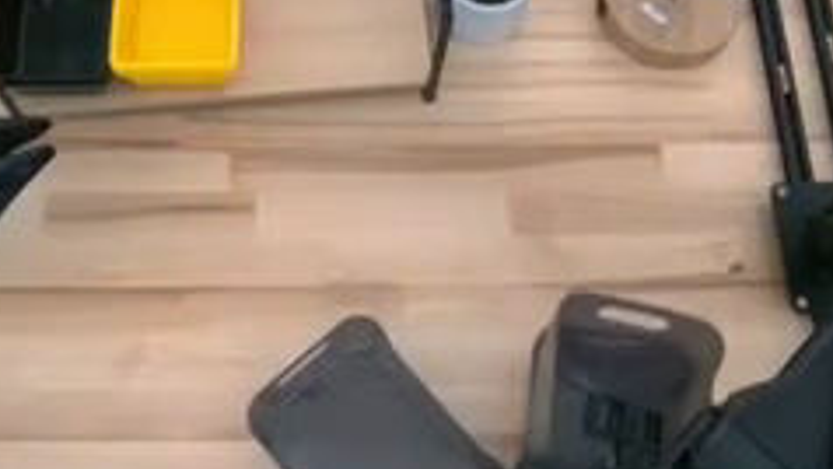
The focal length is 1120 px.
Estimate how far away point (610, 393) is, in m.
0.764
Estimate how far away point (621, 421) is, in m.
0.756
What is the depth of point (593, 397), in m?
0.768
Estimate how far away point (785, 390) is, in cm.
58.6
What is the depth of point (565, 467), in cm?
70.8
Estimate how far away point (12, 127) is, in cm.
80.2
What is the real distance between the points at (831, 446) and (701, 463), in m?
0.066
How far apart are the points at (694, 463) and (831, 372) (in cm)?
8.8
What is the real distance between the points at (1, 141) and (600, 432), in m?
0.468
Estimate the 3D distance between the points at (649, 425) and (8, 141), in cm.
49.4
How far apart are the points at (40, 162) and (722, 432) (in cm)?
47.8
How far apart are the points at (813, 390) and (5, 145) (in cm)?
55.9
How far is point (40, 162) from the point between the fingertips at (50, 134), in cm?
2.2
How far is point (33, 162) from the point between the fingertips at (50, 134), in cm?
2.5
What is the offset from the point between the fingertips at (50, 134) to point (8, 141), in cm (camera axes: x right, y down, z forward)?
-3.5, 0.6, 1.8
